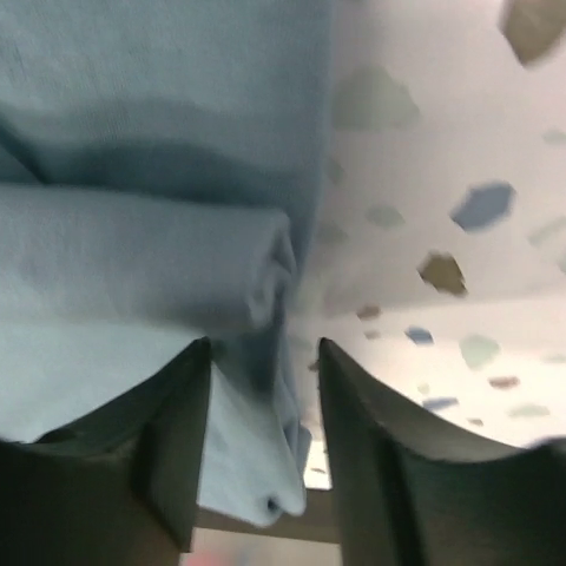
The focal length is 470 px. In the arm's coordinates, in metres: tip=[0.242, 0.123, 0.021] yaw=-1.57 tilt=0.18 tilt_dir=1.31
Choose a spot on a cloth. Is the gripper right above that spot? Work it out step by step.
Cloth: pixel (170, 99)
Where the gripper would land: (263, 346)
Offset right in the image ~ -0.019 m
Offset up in the image ~ 0.079 m
Image right, in the arm's axes = (cos(yaw), sin(yaw)) = (cos(-1.57), sin(-1.57)) = (0.001, -1.000)
Image up, in the arm's axes = (-sin(yaw), cos(yaw)) = (1.000, 0.001)
Move = offset right * image right + offset up * image up = -0.019 * (0.001, -1.000) + 0.079 * (1.000, 0.001) = (0.079, 0.019) m
Target = tip + move = (0.242, 0.123) + (0.079, 0.019) = (0.321, 0.142) m
Length of the move = sqrt(0.079**2 + 0.019**2) = 0.081 m
Lined up (within 0.02 m)? 0.081 >= 0.02, so no
